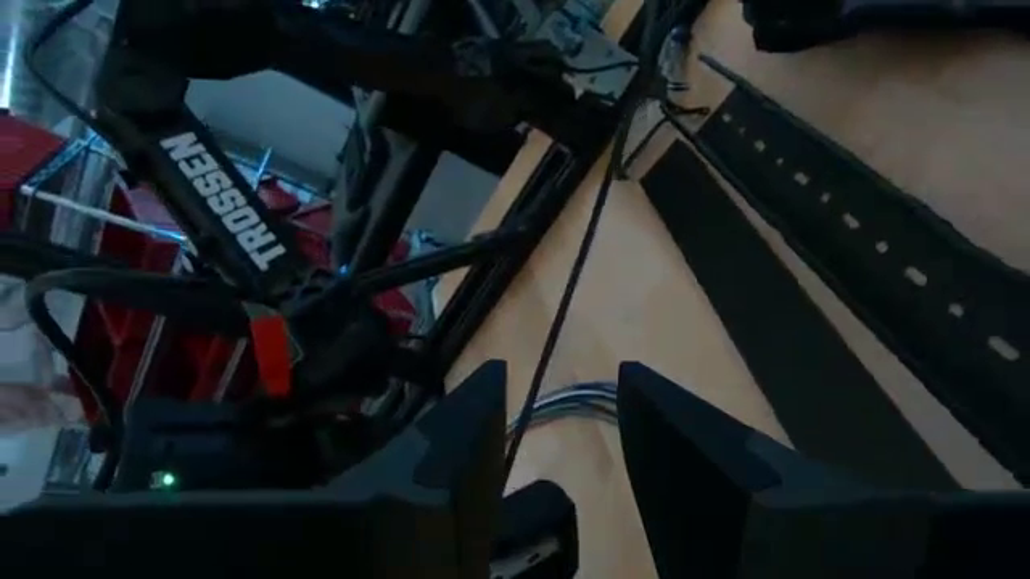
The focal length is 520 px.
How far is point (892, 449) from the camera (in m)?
0.243
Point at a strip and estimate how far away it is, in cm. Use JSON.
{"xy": [848, 431], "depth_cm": 26.1}
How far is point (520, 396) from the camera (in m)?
0.522
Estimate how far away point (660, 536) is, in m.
0.085
